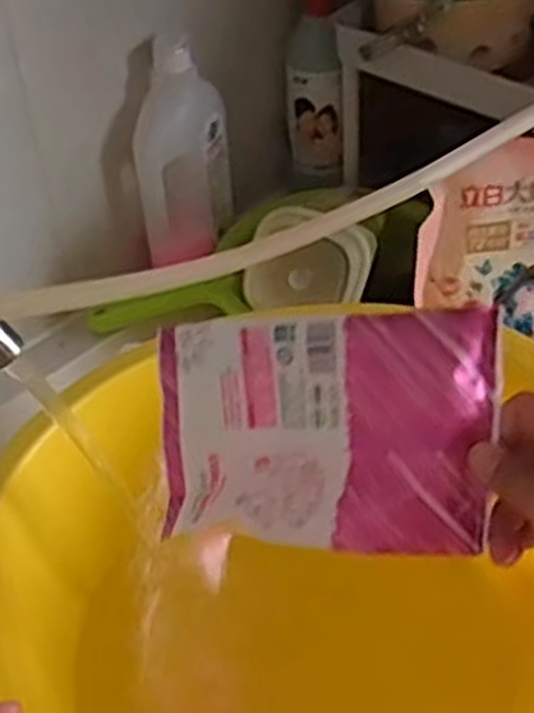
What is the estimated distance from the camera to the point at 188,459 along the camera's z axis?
1.570 ft

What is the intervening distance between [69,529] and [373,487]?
0.26 metres

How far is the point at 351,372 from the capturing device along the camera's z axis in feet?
1.42

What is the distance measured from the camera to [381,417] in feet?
1.39

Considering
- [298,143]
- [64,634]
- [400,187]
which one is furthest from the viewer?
[298,143]

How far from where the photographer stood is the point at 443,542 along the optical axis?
0.41 meters

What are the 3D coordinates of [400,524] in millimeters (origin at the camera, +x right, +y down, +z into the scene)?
(63, 79, 410)

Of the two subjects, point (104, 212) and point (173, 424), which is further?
point (104, 212)

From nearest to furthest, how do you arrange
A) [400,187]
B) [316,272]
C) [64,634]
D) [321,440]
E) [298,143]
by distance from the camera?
1. [400,187]
2. [321,440]
3. [64,634]
4. [316,272]
5. [298,143]

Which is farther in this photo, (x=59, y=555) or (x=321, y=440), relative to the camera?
(x=59, y=555)

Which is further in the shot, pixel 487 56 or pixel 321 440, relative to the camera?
pixel 487 56

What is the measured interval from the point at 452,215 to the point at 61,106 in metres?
0.32

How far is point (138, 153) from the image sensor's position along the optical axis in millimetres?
766

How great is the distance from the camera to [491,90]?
28.34 inches

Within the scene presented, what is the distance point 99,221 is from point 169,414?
359 mm

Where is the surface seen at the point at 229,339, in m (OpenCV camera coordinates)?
(-0.020, -0.009, 0.466)

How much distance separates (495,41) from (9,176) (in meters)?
0.41

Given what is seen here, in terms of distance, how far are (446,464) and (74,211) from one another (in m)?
0.47

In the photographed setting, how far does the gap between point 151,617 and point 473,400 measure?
256 millimetres

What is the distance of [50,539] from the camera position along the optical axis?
0.58 metres

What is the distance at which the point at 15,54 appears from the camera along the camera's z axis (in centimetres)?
68.2

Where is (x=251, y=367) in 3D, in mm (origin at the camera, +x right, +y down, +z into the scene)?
(-8, 6, 462)

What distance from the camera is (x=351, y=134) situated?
890 mm
